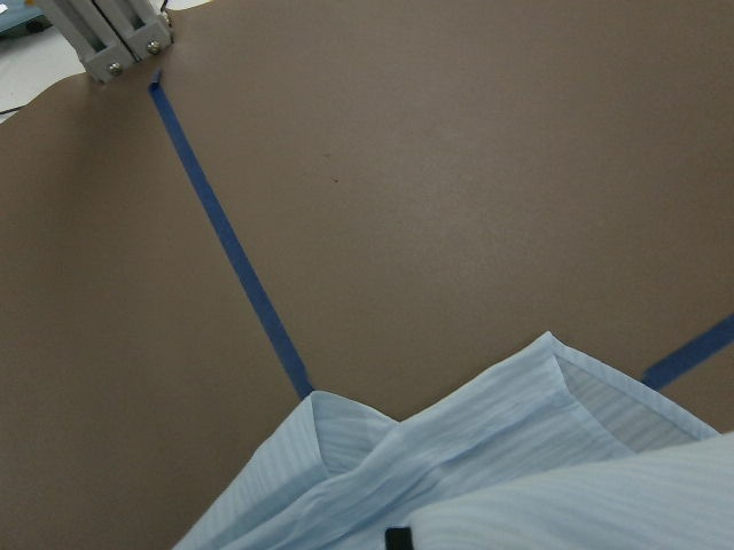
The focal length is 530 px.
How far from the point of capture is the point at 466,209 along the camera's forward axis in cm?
29.6

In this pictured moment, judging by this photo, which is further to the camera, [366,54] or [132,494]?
[366,54]

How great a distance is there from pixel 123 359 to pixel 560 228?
25.1 centimetres

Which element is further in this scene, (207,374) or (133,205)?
(133,205)

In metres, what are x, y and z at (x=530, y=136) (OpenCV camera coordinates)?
(0.094, -0.079, 0.307)

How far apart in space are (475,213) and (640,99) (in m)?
0.118

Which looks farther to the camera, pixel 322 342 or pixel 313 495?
pixel 322 342

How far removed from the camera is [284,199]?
32.5cm

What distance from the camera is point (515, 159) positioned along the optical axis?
303mm

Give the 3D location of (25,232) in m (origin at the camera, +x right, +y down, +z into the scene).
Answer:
(-0.233, -0.028, 0.359)

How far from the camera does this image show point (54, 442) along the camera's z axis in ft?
0.941

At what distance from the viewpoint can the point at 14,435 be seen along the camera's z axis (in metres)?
0.294

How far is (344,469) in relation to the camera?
9.64 inches

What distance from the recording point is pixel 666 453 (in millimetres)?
189

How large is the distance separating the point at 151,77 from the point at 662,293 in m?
0.370

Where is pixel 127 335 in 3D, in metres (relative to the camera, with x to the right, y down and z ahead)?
(-0.139, 0.036, 0.306)

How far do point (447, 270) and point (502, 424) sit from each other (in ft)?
0.273

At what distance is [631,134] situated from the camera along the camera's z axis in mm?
294

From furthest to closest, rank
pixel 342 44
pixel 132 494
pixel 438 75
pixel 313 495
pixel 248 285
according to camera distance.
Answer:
pixel 342 44 > pixel 438 75 > pixel 248 285 > pixel 132 494 > pixel 313 495

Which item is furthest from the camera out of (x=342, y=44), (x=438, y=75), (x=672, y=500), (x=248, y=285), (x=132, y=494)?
(x=342, y=44)

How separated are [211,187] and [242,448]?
0.167 meters

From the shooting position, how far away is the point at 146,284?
31.9 cm

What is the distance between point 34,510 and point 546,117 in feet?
1.155
